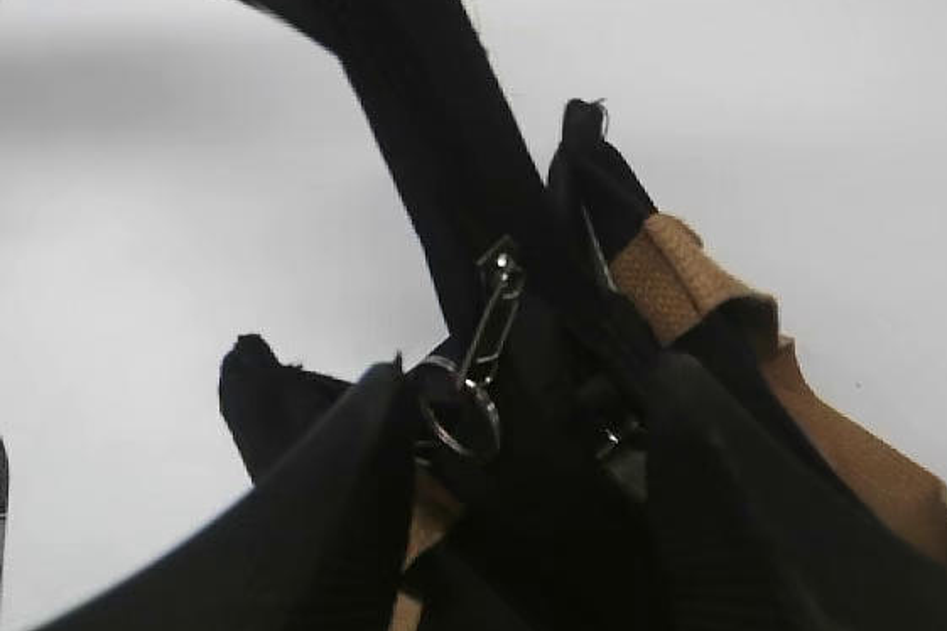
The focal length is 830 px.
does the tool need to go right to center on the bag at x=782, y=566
Yes.
